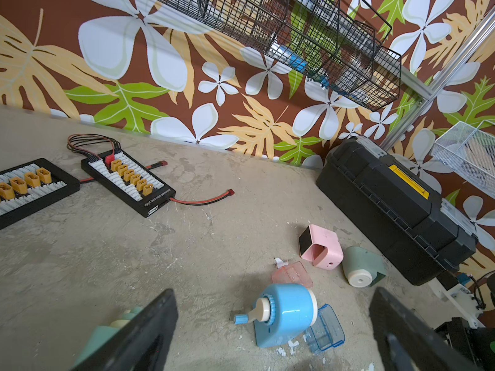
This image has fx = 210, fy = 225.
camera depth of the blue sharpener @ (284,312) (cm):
26.1
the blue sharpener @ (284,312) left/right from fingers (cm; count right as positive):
1.0
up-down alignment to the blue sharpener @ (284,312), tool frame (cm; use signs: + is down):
16.7
